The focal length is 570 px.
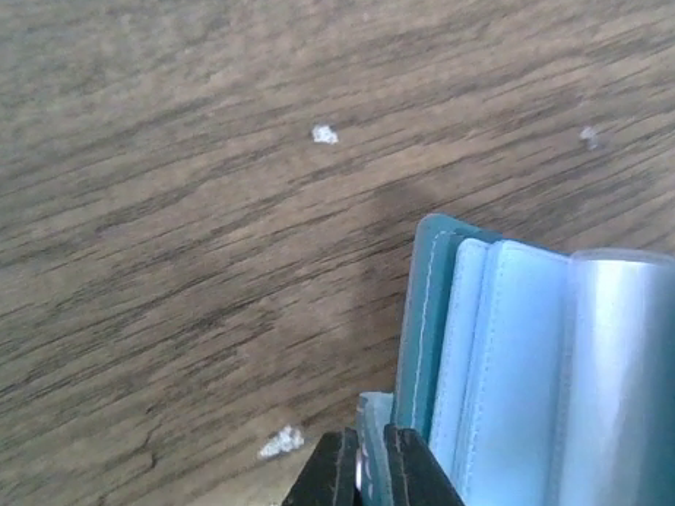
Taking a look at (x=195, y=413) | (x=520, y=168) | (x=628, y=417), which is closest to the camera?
(x=628, y=417)

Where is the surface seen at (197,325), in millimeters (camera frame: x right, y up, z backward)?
(-32, -17, -134)

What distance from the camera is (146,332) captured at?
13.1cm

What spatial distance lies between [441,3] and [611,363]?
0.353 ft

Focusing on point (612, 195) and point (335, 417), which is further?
point (612, 195)

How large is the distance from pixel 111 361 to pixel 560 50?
14.5cm

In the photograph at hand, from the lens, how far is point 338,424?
0.135m

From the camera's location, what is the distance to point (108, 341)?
13.0cm

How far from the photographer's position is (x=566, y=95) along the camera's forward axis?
0.524 feet

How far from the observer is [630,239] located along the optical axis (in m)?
0.156

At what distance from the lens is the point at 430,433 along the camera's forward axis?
0.367 feet

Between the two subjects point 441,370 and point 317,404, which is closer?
point 441,370

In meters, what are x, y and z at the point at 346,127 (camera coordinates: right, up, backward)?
(0.003, 0.032, -0.147)

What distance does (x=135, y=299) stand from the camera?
0.434ft

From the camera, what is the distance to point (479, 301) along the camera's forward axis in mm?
116

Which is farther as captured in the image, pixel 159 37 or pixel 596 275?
pixel 159 37

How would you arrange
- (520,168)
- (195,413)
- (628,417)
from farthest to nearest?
(520,168) → (195,413) → (628,417)

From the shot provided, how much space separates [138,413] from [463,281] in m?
0.077

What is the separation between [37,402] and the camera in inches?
4.94

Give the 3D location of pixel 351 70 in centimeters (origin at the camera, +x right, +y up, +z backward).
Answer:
(0.4, 4.7, -15.0)

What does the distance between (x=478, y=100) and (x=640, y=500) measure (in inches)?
4.10

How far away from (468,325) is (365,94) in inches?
2.67
